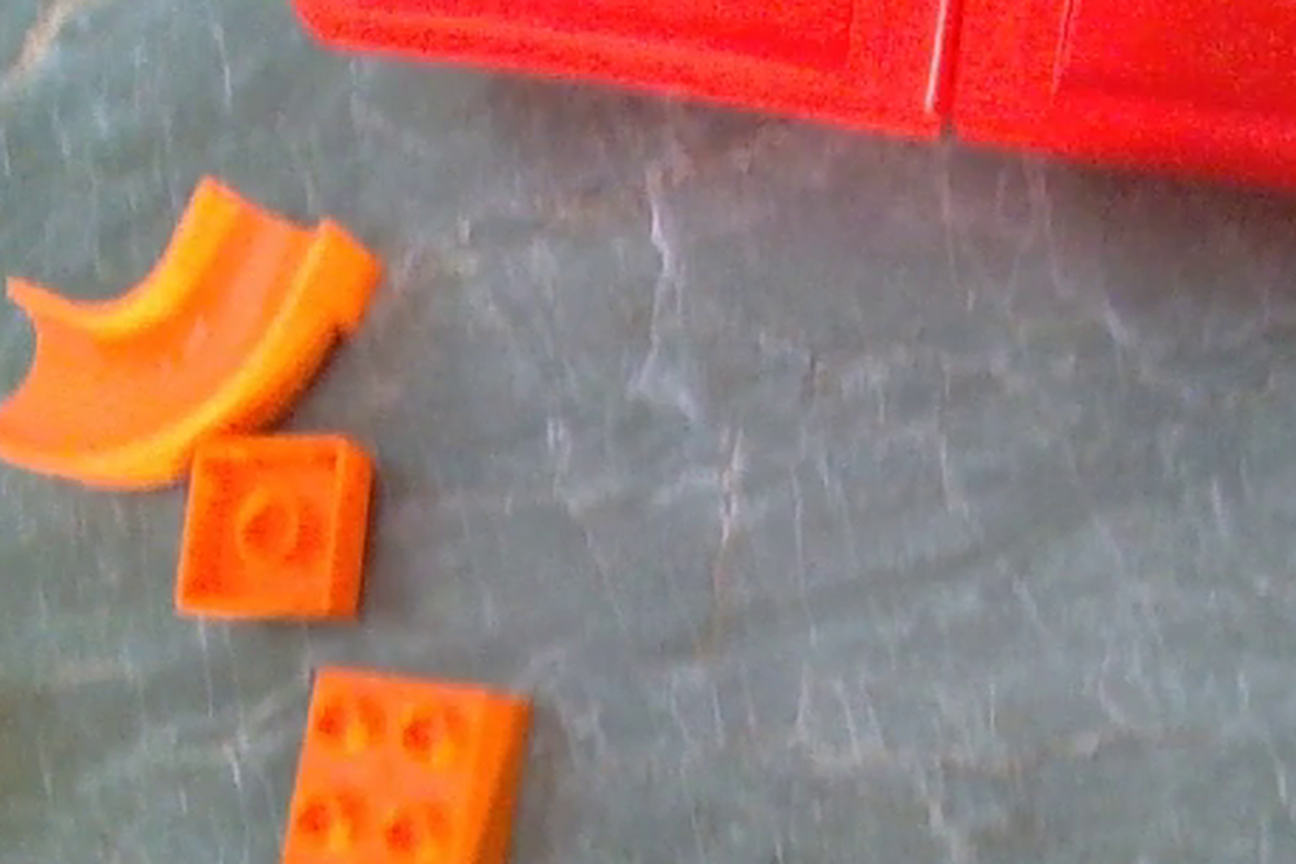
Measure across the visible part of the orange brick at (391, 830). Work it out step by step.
Actual span ≈ 3.6 cm
Edges: (289, 814), (510, 850)
Span in the image = √((510 - 289)² + (850 - 814)²) = 224 px
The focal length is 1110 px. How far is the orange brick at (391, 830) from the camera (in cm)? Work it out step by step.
Distance = focal length · actual span / span in the image = 1110 · 3.6 / 224 = 17.8 cm
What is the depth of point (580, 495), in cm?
20.3
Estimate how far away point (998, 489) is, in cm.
18.7
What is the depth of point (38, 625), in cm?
22.2
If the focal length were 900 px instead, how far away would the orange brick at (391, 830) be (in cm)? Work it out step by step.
Distance = focal length · actual span / span in the image = 900 · 3.6 / 224 = 14.5 cm
